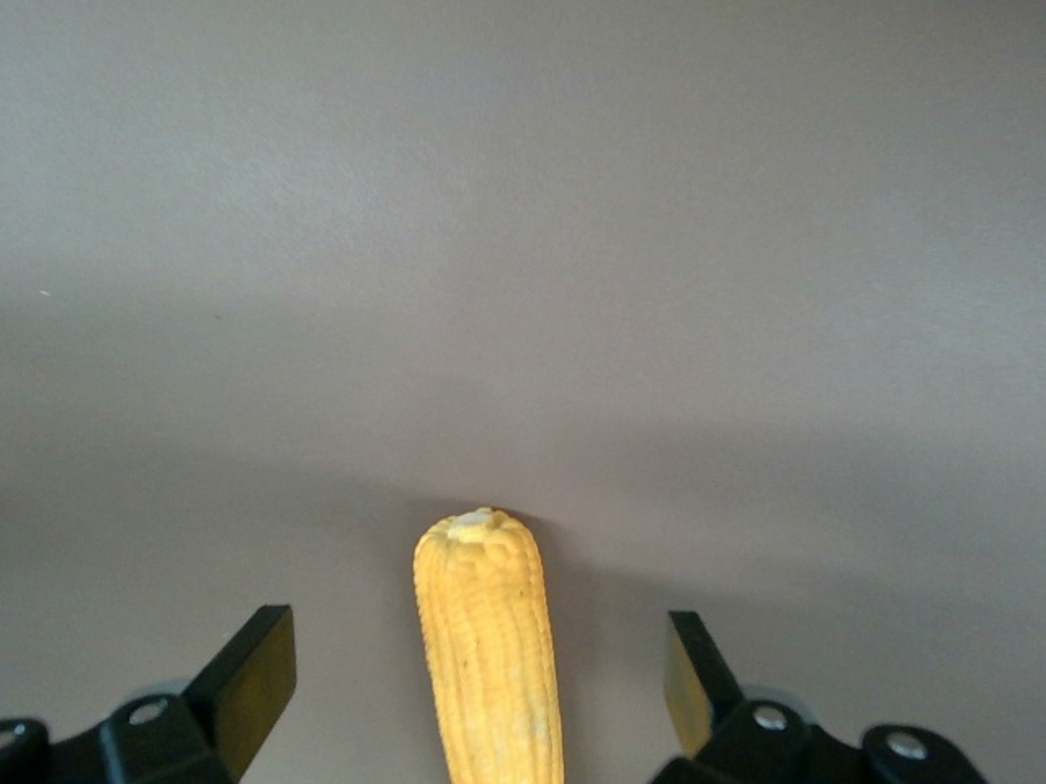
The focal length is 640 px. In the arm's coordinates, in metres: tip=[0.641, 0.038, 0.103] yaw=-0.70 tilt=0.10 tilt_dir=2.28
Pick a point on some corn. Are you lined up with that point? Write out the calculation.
Corn: at (478, 562)
Going straight down, the gripper lands at: (518, 530)
Offset right in the image ~ -0.014 m
Offset up in the image ~ -0.009 m
Image right, in the arm's axes = (cos(yaw), sin(yaw)) = (cos(-0.70), sin(-0.70)) = (0.765, -0.644)
Image up, in the arm's axes = (-sin(yaw), cos(yaw)) = (0.644, 0.765)
Move = offset right * image right + offset up * image up = -0.014 * (0.765, -0.644) + (-0.009) * (0.644, 0.765) = (-0.017, 0.002) m
Goal = tip + move = (0.641, 0.038) + (-0.017, 0.002) = (0.624, 0.040) m
Length of the move = sqrt((-0.017)**2 + 0.002**2) = 0.017 m
Lined up (within 0.02 m)? 0.017 < 0.02, so yes
